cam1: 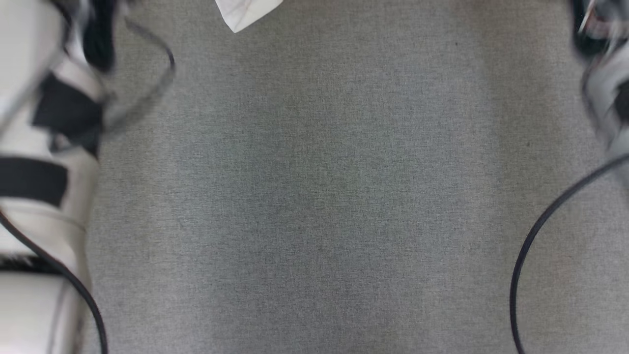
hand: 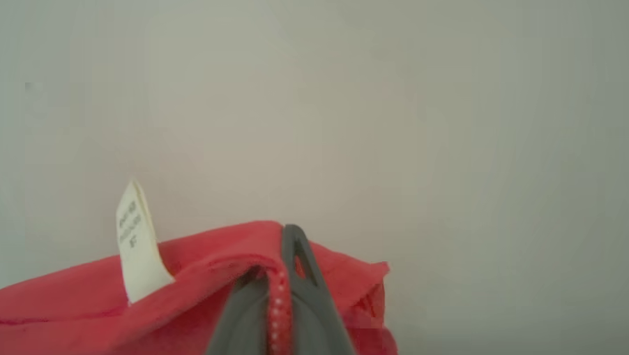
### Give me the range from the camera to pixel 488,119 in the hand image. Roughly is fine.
approximately 247 mm

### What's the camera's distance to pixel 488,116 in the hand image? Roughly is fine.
approximately 247 mm

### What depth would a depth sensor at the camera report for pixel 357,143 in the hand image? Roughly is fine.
approximately 281 mm

